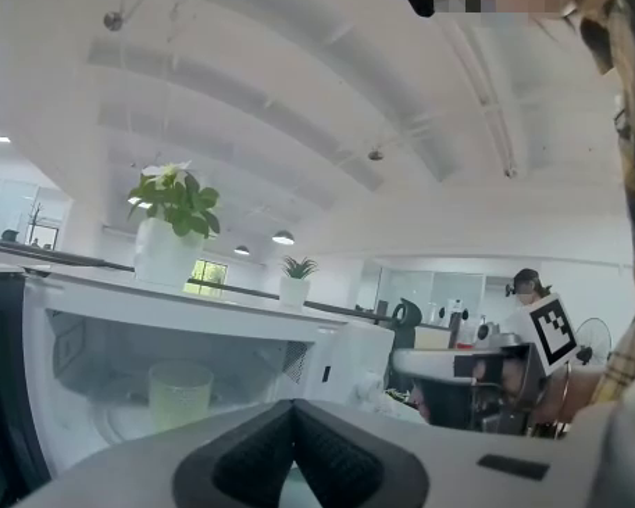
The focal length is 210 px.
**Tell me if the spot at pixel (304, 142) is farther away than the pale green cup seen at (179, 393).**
Yes

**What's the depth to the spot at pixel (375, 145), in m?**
It's 3.251 m away.

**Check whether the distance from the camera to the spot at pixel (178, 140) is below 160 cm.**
No

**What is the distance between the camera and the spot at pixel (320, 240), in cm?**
Maybe 502.1 cm.

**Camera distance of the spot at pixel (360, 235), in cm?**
441.5 cm.

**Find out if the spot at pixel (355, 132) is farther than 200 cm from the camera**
Yes

